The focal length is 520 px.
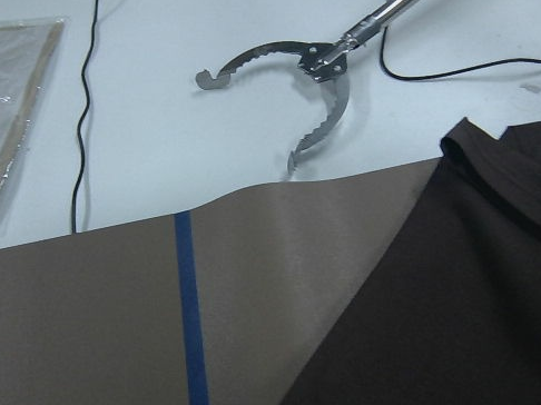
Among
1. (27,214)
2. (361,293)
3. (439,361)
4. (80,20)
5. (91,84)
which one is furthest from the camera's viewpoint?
(80,20)

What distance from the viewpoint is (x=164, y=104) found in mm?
520

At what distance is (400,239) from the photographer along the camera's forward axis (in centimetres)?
29.3

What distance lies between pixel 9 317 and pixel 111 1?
17.73 inches

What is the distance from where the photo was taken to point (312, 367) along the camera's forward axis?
0.851 ft

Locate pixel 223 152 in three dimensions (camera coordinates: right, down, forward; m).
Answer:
(-0.043, -0.045, 0.476)

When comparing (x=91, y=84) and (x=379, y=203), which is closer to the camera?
(x=379, y=203)

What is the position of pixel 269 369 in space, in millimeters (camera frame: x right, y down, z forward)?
(0, 86, 264)

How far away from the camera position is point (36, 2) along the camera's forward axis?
637 millimetres

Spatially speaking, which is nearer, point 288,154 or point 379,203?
point 379,203

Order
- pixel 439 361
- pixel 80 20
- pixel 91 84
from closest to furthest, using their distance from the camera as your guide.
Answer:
1. pixel 439 361
2. pixel 91 84
3. pixel 80 20

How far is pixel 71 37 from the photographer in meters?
0.594

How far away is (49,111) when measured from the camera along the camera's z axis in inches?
20.95

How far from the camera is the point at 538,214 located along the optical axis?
0.287 meters

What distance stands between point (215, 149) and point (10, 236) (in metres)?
0.195

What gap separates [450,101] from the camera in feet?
1.581

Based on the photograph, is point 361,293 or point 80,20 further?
point 80,20

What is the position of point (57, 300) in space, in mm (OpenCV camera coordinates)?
(-123, 57, 298)

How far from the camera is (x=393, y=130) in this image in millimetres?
469

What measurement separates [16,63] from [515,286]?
0.545 m

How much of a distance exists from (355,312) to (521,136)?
0.511ft

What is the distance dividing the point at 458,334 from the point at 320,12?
16.31 inches

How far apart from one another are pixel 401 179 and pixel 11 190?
1.179 ft
